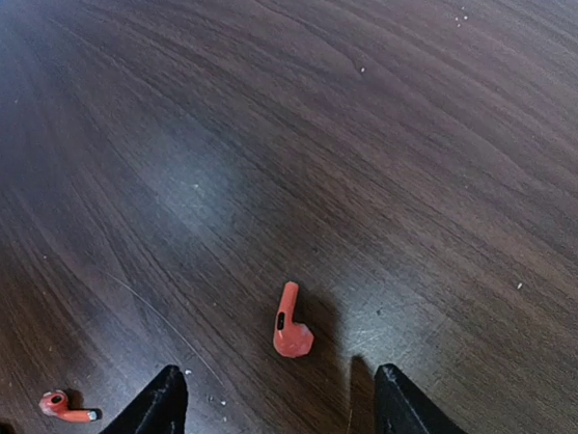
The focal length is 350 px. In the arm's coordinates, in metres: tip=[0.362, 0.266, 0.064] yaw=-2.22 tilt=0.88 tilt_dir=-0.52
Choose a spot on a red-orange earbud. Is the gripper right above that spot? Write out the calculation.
Red-orange earbud: at (293, 337)
Where the gripper would land: (299, 376)
Offset right in the image ~ -0.001 m
Offset up in the image ~ 0.017 m
Image right, in the arm's axes = (cos(yaw), sin(yaw)) = (cos(-2.22), sin(-2.22)) = (-0.605, -0.797)
Image up, in the arm's axes = (-sin(yaw), cos(yaw)) = (0.797, -0.605)
Move = offset right * image right + offset up * image up = -0.001 * (-0.605, -0.797) + 0.017 * (0.797, -0.605) = (0.014, -0.009) m
New position = tip + move = (0.362, 0.266) + (0.014, -0.009) = (0.376, 0.257) m
Distance to move = sqrt(0.014**2 + (-0.009)**2) = 0.017 m
Lined up (within 0.02 m)? 0.017 < 0.02, so yes
